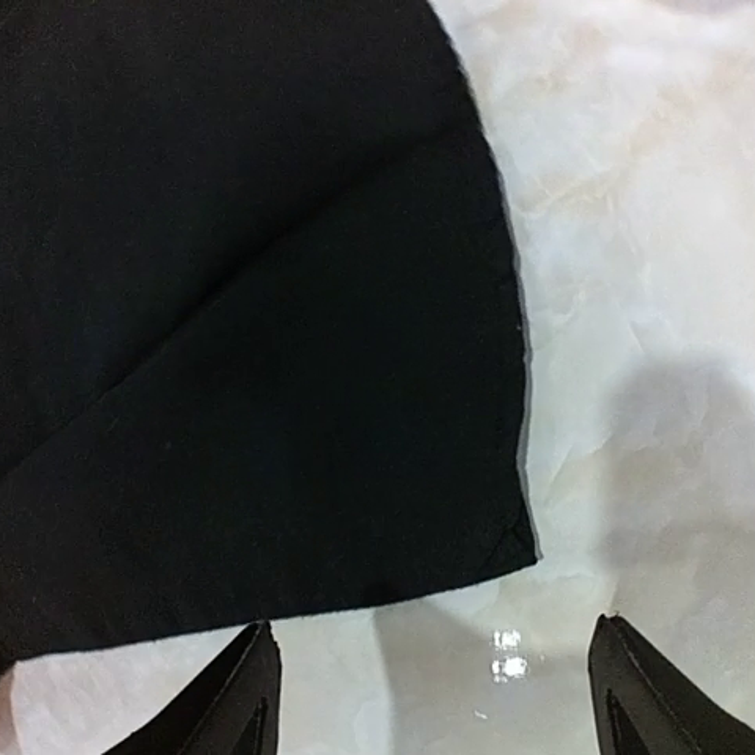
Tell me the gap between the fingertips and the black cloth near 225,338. 0.096 m
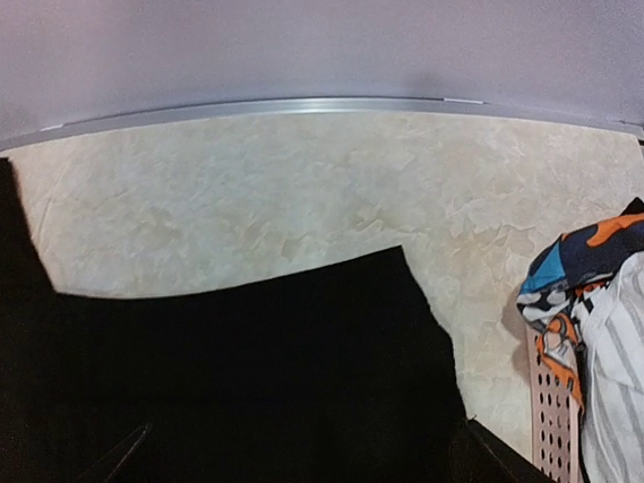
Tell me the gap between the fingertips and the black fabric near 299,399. 0.202 m
